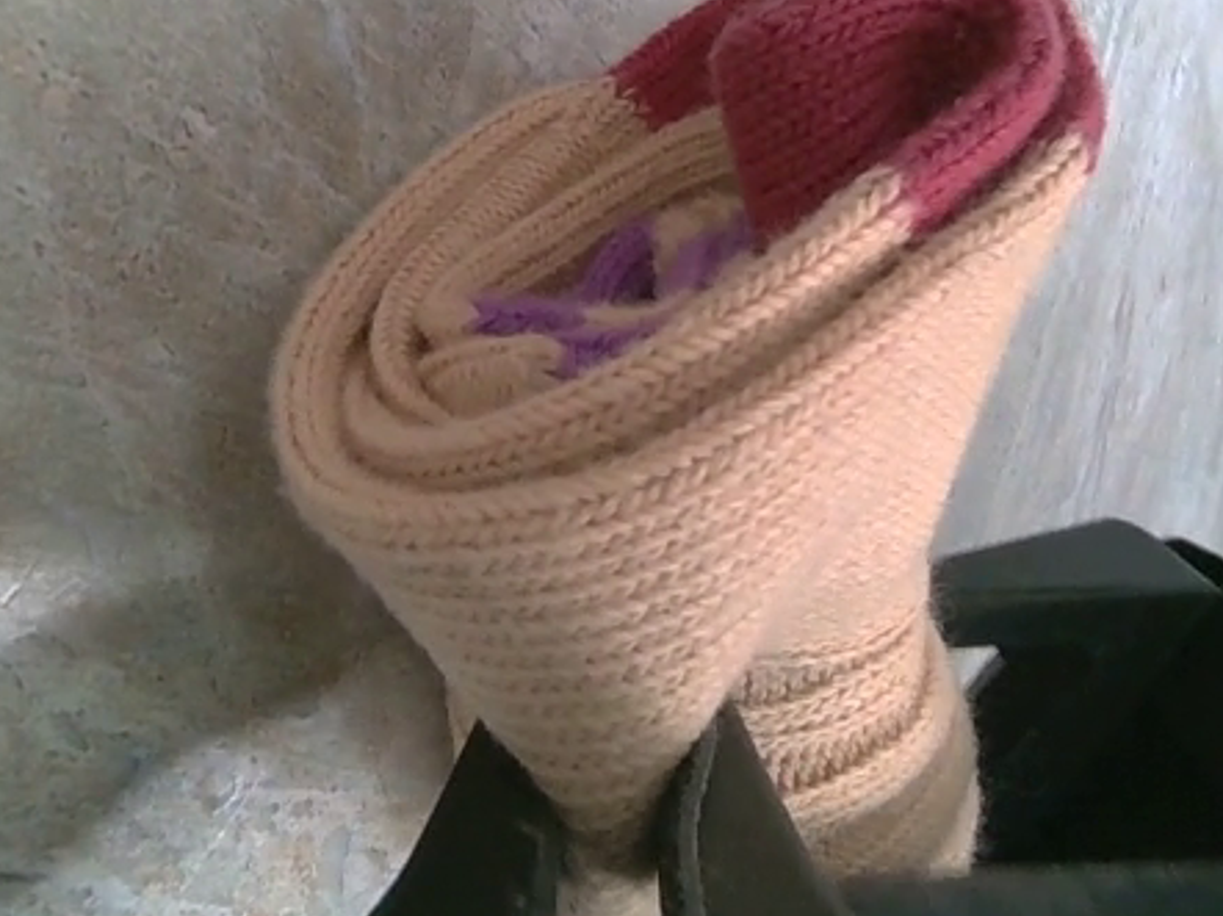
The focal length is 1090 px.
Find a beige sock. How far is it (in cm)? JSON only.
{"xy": [673, 416], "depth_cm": 6.7}
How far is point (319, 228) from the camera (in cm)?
9.3
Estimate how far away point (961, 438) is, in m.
0.08
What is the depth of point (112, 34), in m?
0.08
